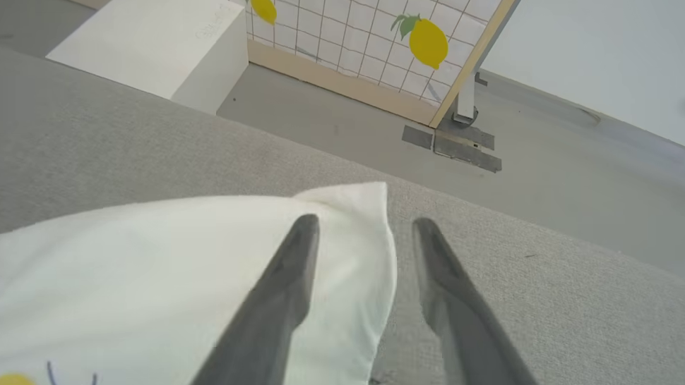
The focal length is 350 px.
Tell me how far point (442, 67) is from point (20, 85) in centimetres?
64.0

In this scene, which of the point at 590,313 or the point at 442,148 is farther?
the point at 442,148

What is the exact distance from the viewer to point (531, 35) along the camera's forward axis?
2.453 ft

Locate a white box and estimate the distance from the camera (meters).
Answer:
(161, 46), 0.606 meters

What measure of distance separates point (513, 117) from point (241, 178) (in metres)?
0.857

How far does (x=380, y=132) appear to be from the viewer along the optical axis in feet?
2.589

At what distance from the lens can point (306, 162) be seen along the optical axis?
0.977 feet

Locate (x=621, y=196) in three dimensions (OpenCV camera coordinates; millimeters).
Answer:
(705, 10, 845)

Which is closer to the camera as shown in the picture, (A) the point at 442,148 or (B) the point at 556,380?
(B) the point at 556,380

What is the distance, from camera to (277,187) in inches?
10.71

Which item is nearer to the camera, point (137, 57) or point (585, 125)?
point (137, 57)

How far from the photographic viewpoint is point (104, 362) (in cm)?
17.7

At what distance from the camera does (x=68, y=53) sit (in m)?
0.562

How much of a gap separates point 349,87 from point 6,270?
70.4 centimetres

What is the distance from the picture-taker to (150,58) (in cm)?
58.9

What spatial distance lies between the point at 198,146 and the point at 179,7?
21.09 inches

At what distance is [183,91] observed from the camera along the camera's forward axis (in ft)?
1.918

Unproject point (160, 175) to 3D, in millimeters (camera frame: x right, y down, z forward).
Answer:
(-131, -12, 255)
